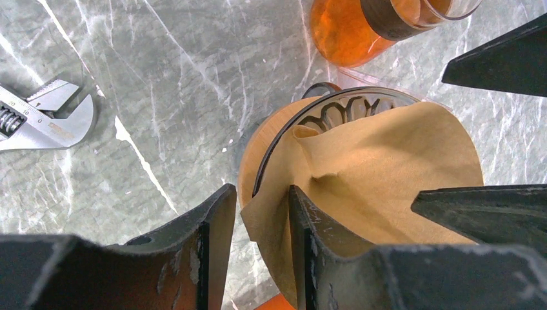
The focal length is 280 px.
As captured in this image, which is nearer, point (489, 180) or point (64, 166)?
point (64, 166)

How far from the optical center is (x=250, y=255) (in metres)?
0.295

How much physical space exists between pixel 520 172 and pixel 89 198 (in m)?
0.590

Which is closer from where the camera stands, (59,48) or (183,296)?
(183,296)

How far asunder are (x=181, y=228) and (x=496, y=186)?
0.106 metres

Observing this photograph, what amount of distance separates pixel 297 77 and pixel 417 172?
183mm

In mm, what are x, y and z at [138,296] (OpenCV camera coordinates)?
(-25, 26, 51)

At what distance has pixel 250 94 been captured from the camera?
278mm

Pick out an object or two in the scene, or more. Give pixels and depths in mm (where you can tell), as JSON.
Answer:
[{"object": "wrench", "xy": [45, 116], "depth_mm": 210}, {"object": "brown paper coffee filter", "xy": [387, 168], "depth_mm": 146}, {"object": "glass dripper", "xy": [342, 110]}]

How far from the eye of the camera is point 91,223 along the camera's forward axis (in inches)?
9.49

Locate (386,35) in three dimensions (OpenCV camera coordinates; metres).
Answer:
(0.096, -0.102, 0.233)

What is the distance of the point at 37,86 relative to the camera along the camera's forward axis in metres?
0.219

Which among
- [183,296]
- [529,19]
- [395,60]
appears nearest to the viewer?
[183,296]

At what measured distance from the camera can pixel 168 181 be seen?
26.0 centimetres

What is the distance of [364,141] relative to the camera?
137 millimetres

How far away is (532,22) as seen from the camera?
0.125m

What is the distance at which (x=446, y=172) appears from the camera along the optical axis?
0.137 metres

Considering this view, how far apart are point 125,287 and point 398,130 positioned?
0.414ft
